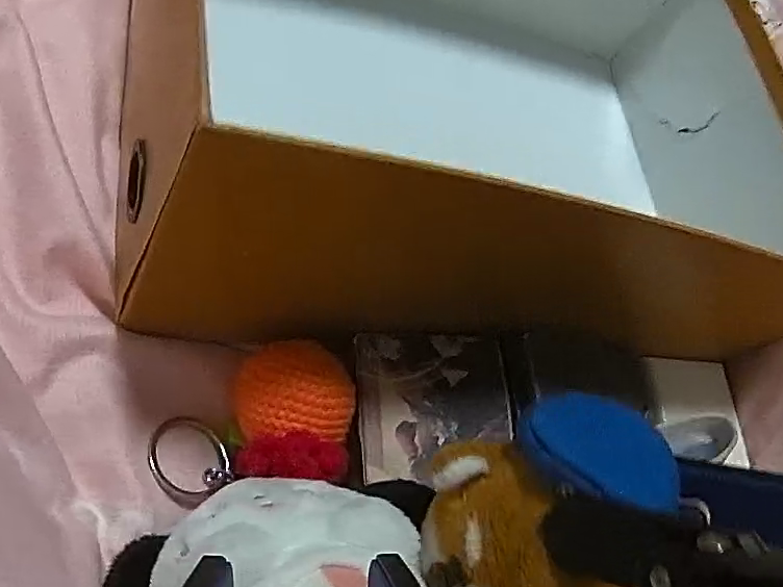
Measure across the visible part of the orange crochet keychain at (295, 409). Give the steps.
Physical size ≈ 4.1 cm
Edges: (230, 404), (353, 414)
Apparent size = sqrt((353 - 230)^2 + (414 - 404)^2) = 123 px
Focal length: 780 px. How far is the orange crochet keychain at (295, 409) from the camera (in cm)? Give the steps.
Depth = focal length * physical size / apparent size = 780 * 4.1 / 123 = 26.0 cm
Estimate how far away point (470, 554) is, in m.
0.192
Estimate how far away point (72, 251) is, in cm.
25.7
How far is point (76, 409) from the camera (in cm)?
24.2
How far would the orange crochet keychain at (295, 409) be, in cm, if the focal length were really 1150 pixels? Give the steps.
Depth = focal length * physical size / apparent size = 1150 * 4.1 / 123 = 38.3 cm
